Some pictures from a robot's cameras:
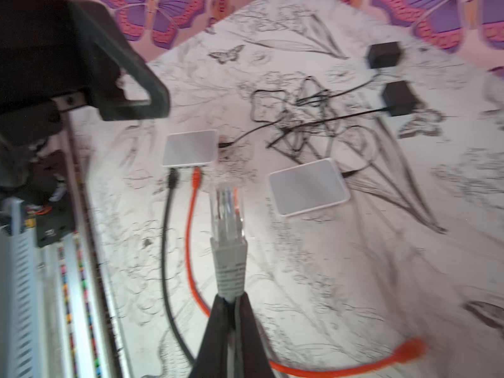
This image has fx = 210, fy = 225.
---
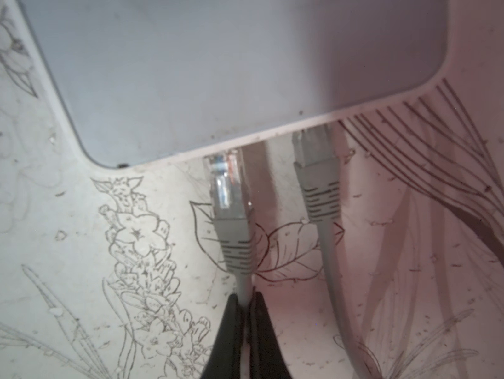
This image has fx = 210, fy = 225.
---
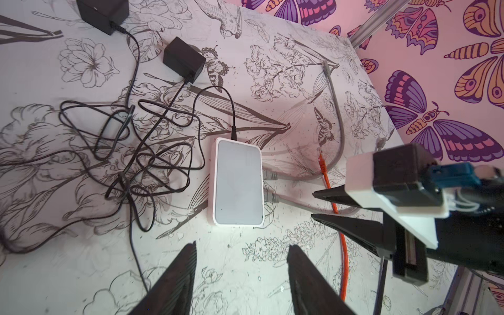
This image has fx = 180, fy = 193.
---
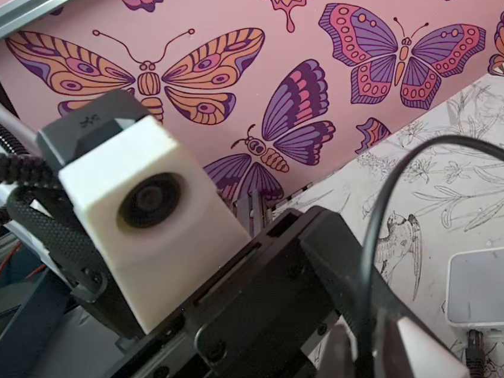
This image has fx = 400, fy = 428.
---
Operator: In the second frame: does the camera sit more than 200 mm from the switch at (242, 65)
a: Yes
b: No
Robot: b
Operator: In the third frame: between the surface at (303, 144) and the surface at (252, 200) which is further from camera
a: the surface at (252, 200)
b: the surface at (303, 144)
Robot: b
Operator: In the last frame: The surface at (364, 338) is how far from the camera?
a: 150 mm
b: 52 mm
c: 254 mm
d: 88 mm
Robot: d
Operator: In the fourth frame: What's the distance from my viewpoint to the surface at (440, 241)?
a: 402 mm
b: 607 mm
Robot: a
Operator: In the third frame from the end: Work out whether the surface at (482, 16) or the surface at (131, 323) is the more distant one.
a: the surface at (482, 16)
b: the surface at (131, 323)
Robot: b
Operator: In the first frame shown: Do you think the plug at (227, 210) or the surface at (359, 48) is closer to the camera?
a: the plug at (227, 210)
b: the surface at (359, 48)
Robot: a
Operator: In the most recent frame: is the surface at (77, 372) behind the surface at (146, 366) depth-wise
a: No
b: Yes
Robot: b
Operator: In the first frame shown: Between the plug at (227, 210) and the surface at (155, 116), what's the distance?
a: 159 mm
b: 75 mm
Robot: b
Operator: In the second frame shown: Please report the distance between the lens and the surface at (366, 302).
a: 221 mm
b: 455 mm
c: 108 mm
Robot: c
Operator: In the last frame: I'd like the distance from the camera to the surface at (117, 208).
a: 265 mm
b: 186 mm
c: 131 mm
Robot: c
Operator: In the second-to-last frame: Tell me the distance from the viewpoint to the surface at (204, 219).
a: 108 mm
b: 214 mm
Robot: b
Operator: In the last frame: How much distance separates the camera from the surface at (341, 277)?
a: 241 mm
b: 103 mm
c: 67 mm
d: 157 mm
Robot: d
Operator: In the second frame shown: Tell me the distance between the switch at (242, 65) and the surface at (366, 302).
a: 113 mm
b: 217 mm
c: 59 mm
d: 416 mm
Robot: a
